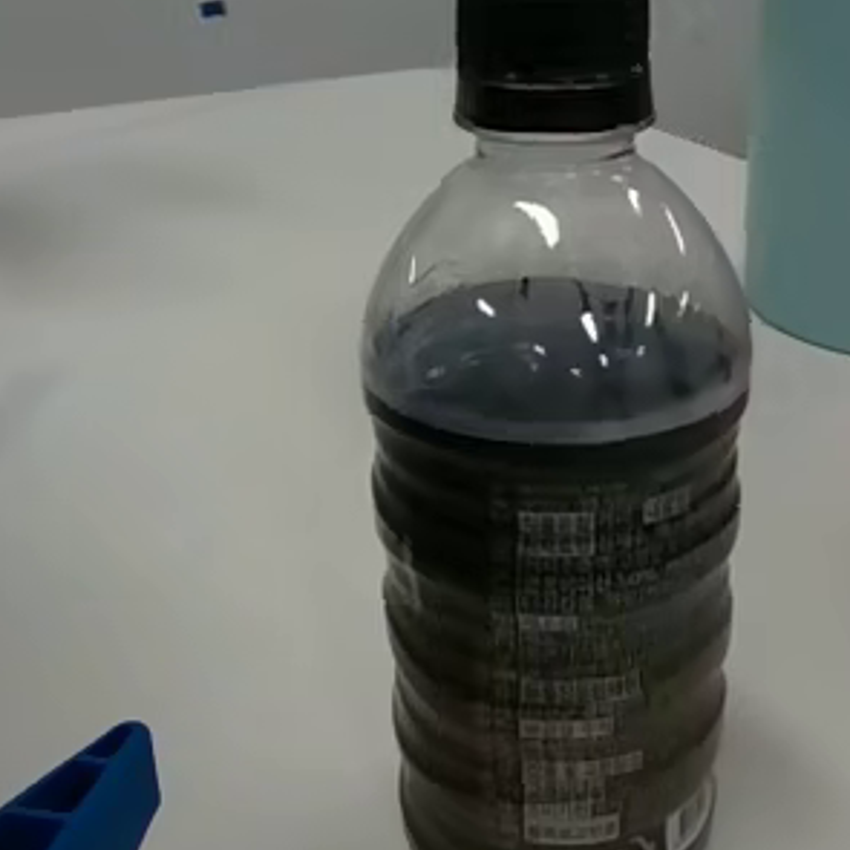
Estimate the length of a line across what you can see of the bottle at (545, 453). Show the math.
True size ~ 6.1 cm
Opposite edges: (378, 453), (733, 453)
Size in pixels = 733 - 378 = 355 px
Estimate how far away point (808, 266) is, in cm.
49.0
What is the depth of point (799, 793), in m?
0.27
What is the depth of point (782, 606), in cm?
33.3
